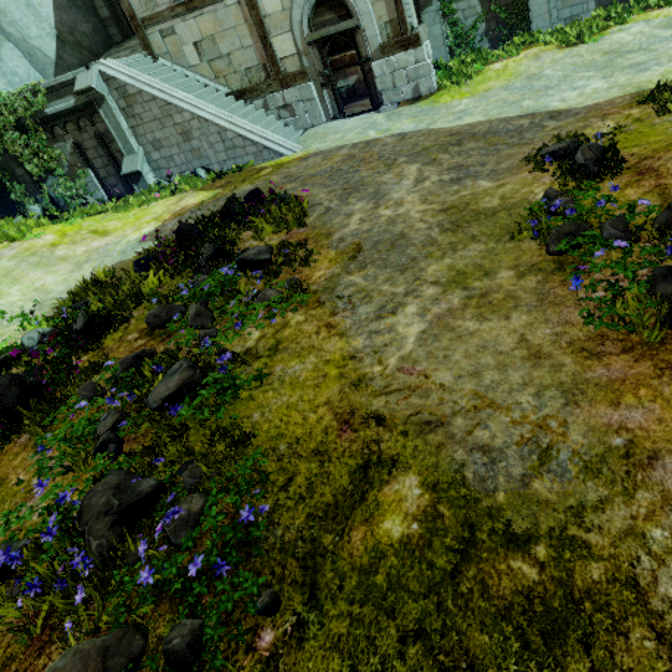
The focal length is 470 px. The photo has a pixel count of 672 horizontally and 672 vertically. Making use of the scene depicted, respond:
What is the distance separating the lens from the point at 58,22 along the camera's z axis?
1733cm

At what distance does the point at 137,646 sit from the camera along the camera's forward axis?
10.1 ft

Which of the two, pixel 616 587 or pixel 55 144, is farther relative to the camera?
pixel 55 144

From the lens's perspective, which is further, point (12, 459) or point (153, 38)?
point (153, 38)

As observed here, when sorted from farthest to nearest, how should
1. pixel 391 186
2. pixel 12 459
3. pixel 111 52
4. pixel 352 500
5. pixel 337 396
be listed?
1. pixel 111 52
2. pixel 391 186
3. pixel 12 459
4. pixel 337 396
5. pixel 352 500

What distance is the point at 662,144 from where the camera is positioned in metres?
5.74

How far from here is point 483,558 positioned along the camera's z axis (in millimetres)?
2780

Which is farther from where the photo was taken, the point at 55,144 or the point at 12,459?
the point at 55,144

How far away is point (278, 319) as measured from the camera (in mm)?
5846

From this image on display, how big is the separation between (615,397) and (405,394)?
5.29ft

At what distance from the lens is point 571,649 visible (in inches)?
90.7

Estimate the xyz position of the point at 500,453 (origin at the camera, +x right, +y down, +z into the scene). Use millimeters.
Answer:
(1152, 802, 3258)

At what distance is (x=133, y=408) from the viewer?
207 inches

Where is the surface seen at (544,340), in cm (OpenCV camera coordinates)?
(182, 3, 394)

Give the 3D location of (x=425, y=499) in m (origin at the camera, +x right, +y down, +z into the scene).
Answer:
(0.61, 1.07, 3.21)

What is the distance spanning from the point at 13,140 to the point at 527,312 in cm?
1716

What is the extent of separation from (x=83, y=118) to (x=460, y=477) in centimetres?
1623

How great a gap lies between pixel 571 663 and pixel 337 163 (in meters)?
10.5

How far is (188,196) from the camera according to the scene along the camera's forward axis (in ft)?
43.4

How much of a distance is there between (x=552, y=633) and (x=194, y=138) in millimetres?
14701

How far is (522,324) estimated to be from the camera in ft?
13.8

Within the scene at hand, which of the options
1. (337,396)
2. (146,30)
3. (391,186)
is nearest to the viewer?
(337,396)

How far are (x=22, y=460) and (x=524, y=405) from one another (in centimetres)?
497
